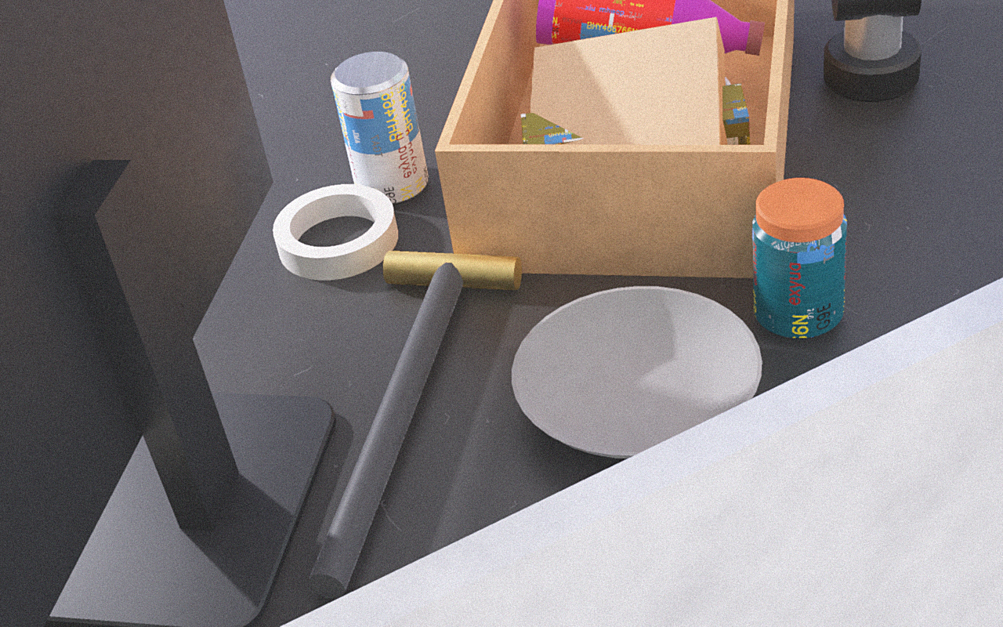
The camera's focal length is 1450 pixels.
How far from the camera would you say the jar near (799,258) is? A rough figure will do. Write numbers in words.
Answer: one hundred three centimetres
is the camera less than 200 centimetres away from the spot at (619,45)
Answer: yes
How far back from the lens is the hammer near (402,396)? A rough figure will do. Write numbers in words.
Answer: one hundred five centimetres
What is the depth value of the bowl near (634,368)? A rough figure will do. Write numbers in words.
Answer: one hundred seven centimetres
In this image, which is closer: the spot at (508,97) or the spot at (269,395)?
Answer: the spot at (269,395)
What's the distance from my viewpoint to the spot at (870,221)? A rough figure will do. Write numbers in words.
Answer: one hundred eighteen centimetres
